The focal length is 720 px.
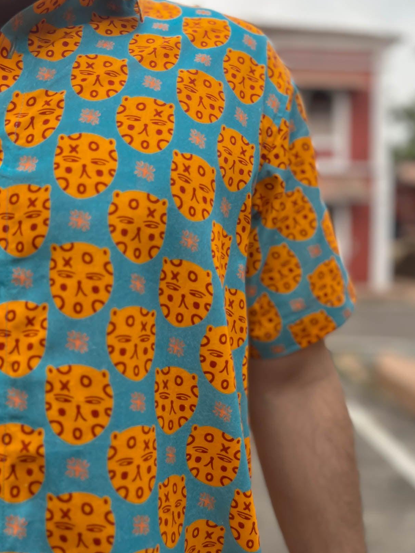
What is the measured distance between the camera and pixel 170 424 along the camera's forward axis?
0.89m

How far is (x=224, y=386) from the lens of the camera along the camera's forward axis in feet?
2.91

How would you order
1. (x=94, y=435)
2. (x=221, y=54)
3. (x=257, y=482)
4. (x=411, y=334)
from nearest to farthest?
(x=94, y=435) < (x=221, y=54) < (x=257, y=482) < (x=411, y=334)

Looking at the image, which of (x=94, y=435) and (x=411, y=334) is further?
(x=411, y=334)

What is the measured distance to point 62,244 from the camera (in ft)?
2.63

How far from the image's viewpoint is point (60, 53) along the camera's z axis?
87 centimetres

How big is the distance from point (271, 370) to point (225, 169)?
33 cm

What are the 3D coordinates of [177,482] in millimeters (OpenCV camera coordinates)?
(-38, 255, 897)

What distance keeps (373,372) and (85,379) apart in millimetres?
6760

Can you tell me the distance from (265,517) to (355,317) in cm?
875

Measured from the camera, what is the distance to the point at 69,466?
2.63 ft

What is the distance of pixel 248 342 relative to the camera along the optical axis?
1021 mm

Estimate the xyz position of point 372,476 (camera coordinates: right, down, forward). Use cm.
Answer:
(102, 123, 447)

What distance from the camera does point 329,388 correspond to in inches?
42.3

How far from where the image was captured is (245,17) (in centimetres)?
1365

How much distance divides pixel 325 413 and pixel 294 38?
15.6 metres

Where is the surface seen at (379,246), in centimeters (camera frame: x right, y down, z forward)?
(392, -69, 1639)

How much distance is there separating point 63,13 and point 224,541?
0.71 m

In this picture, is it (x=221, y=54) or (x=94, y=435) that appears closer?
(x=94, y=435)

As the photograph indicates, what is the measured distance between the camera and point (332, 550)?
103cm

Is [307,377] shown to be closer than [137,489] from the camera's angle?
No

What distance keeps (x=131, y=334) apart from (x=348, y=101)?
1603 cm

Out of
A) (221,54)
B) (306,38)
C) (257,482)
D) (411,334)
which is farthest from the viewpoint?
(306,38)
